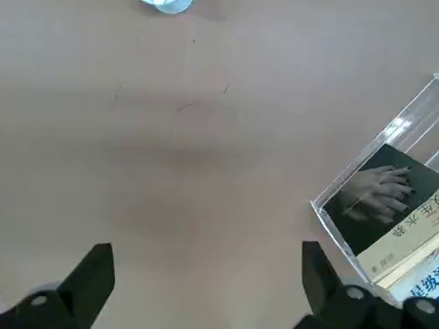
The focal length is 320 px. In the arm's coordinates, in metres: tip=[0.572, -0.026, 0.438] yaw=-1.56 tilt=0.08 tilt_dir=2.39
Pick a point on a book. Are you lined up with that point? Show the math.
Book: at (386, 196)
Where the gripper would land: (237, 120)
Gap right in the picture ≈ 0.229 m
Gap up in the picture ≈ -0.102 m
Picture right, in the arm's axes = (cos(yaw), sin(yaw)) = (cos(-1.56), sin(-1.56)) = (0.011, -1.000)
Picture up, in the arm's axes = (-sin(yaw), cos(yaw)) = (1.000, 0.011)
Move = gap right · picture right + gap up · picture up = 0.229 · (0.011, -1.000) + (-0.102) · (1.000, 0.011) = (-0.099, -0.230) m
Goal = tip + move = (0.572, -0.026) + (-0.099, -0.230) = (0.473, -0.256) m
Length of the move = √((-0.099)² + (-0.230)²) = 0.250 m
Lined up (within 0.02 m)? 0.250 ≥ 0.02, so no
